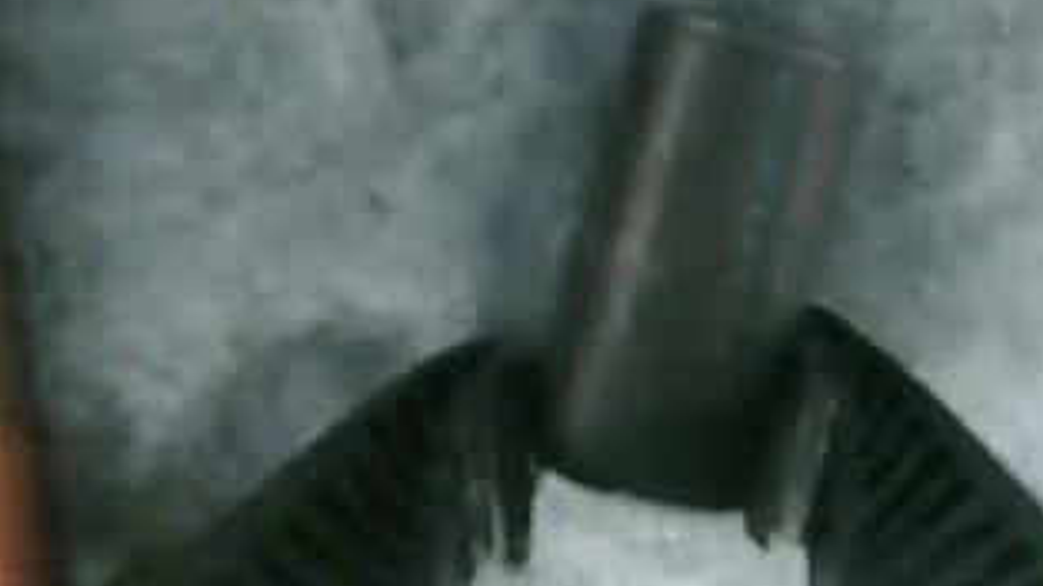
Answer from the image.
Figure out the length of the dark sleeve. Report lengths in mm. 35 millimeters
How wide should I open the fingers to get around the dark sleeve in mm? 18 millimeters
